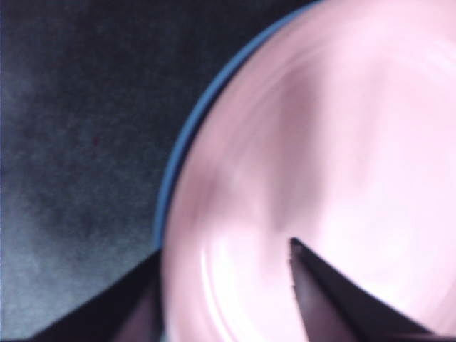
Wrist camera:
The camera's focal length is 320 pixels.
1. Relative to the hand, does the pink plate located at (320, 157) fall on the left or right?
Right.
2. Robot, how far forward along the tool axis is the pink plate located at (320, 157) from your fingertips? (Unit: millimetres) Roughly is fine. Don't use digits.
Eleven millimetres.
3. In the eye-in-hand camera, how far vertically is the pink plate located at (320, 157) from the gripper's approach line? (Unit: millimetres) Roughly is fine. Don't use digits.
Up: thirty-three millimetres.
